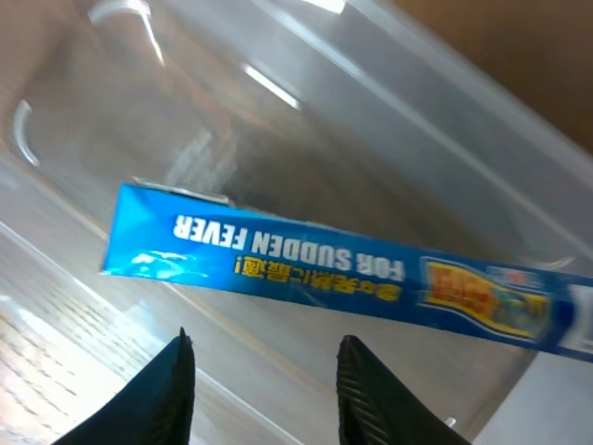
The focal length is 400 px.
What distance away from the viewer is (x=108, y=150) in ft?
0.655

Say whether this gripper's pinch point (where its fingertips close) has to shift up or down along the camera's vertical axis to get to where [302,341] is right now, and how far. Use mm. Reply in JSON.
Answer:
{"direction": "down", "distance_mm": 28}

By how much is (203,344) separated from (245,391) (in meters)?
0.033

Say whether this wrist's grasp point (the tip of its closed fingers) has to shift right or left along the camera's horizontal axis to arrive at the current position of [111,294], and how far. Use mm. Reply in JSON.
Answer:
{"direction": "left", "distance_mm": 89}

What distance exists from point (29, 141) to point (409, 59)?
0.668 feet

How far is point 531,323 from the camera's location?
113 mm

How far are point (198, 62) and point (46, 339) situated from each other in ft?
0.539

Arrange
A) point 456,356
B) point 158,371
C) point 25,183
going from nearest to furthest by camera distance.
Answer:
point 158,371 → point 25,183 → point 456,356

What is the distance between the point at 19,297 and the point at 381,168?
201mm

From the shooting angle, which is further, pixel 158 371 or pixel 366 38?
pixel 366 38

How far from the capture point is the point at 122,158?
0.201 m

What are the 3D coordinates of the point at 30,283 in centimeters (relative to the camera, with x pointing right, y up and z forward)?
(-13.8, -3.2, 19.7)

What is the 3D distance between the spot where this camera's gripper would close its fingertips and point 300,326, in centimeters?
12.0

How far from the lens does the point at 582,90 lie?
0.747 ft

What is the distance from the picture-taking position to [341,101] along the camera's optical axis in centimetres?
21.3

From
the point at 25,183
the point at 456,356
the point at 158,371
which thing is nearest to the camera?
the point at 158,371

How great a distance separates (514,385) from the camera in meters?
0.226

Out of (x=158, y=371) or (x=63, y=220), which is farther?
(x=63, y=220)

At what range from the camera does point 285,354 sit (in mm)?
212

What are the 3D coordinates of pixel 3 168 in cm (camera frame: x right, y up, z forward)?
(-15.1, 2.8, 19.4)

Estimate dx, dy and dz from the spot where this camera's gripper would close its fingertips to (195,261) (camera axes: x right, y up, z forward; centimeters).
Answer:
(-2.0, 2.4, 1.4)

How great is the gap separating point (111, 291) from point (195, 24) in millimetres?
146

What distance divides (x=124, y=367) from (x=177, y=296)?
0.047m

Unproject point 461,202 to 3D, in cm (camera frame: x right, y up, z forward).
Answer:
(8.8, 1.1, 22.1)

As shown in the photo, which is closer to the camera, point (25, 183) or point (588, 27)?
point (25, 183)

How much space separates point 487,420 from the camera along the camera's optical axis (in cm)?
22.5

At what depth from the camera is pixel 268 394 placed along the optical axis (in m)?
0.211
